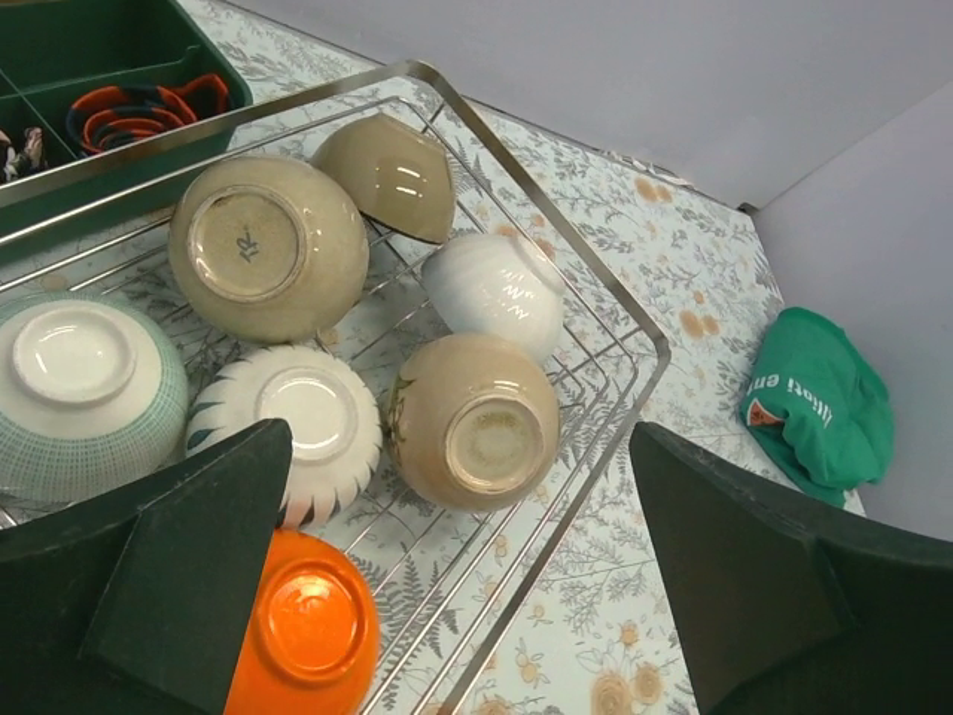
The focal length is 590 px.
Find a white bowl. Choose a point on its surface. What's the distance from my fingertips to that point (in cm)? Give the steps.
Where the fingertips would meet: pixel (459, 433), depth ≈ 14.9 cm
White bowl: pixel (295, 383), depth ≈ 32.0 cm
Forward = object depth − fingertip depth = 32.0 − 14.9 = 17.1 cm
Right of the fingertips ≈ -9.1 cm
Down from the fingertips ≈ -0.7 cm
Distance = √(forward² + right² + down²) = √(17.1² + (-9.1)² + (-0.7)²) = 19.4 cm
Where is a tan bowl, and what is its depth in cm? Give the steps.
Position in the image: (392, 167)
Edge pixels: (328, 139), (455, 205)
Size in the image = √((455 − 328)² + (205 − 139)²) = 143 px
Physical size ≈ 9.5 cm
Distance = focal length × physical size ÷ size in the image = 590 × 9.5 ÷ 143 = 39.2 cm
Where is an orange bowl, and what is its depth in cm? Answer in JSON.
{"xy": [313, 636], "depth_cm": 25.8}
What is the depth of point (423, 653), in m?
0.375
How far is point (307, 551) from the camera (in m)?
0.284
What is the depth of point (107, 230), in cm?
38.0
